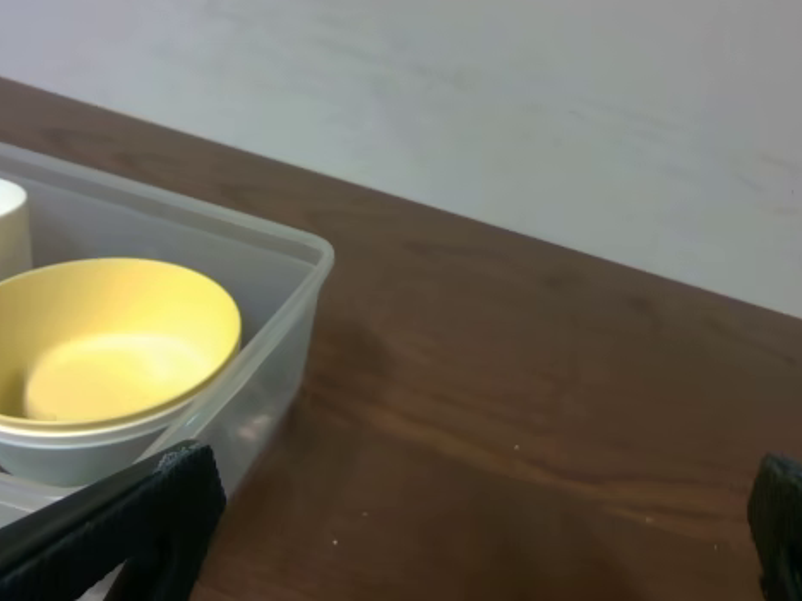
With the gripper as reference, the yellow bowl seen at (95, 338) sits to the left.
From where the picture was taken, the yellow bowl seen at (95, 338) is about 281 mm away.
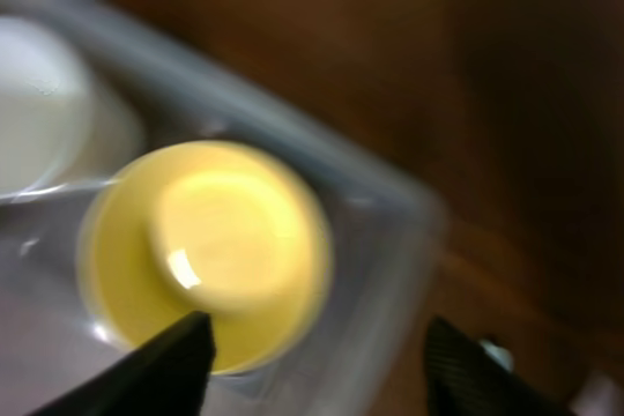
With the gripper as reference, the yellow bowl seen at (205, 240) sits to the left.
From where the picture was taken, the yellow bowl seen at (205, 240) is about 227 mm away.
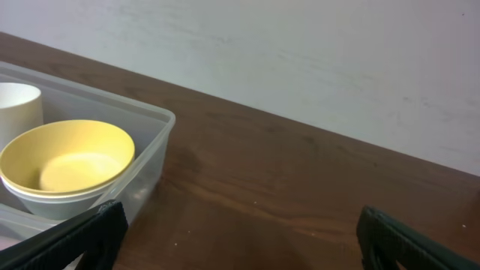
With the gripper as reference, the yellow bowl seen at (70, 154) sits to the left.
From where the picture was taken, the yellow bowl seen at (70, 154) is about 280 mm away.
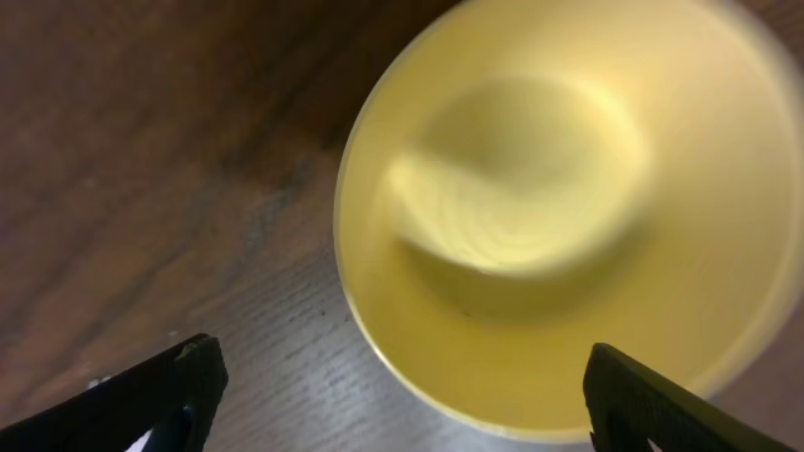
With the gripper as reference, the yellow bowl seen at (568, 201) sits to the right.
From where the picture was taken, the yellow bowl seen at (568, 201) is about 145 mm away.
